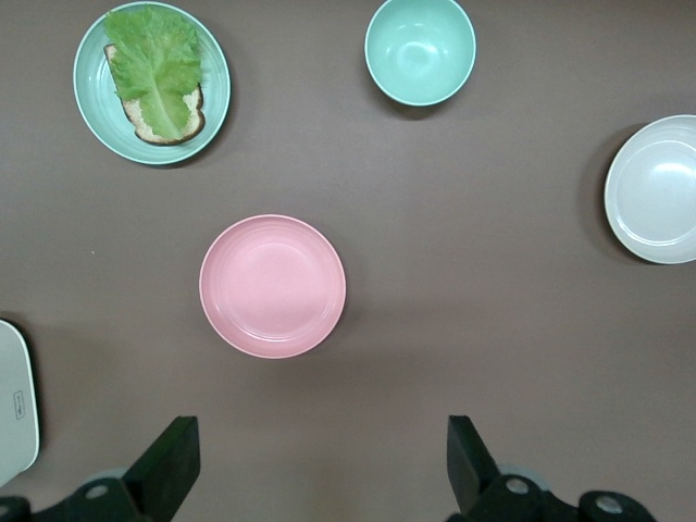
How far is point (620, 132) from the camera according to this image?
0.57 m

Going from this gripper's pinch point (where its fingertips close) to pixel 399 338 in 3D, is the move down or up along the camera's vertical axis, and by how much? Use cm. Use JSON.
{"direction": "down", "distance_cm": 4.2}

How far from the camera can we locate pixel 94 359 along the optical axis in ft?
1.99

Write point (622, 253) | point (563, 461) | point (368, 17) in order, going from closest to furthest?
point (368, 17)
point (622, 253)
point (563, 461)

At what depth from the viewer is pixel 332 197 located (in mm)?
579

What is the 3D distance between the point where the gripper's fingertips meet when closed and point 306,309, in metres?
0.43

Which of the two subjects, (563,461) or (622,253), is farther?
(563,461)

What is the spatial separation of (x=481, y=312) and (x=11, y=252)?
2.183ft

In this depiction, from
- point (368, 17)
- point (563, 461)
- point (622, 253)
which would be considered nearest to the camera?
point (368, 17)

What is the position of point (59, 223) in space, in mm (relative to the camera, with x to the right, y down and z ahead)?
(-405, -59, 579)

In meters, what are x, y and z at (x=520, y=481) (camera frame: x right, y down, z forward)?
(0.042, 0.054, 0.104)

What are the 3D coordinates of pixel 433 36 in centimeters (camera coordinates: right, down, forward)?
(10.5, -29.5, 53.8)

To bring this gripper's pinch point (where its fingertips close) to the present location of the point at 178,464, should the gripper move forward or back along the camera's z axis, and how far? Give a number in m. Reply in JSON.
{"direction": "back", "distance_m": 0.031}

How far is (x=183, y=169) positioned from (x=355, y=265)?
0.27 meters

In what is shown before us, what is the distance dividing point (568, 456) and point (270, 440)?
448 millimetres

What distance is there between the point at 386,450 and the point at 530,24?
626 millimetres

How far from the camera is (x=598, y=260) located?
1.940 feet

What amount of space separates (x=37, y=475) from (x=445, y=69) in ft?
2.71

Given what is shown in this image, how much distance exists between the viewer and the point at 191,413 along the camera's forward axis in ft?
2.02

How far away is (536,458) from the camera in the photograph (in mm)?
629

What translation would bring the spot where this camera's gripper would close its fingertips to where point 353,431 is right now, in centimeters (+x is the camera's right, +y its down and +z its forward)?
(1.4, 18.3, 45.8)

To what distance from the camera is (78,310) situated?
23.44 inches

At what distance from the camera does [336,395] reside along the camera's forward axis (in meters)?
0.61

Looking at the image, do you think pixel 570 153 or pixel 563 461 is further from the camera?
pixel 563 461

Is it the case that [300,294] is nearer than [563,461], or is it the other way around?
[300,294]

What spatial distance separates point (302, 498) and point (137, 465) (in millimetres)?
598

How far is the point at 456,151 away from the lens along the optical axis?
57.1 cm
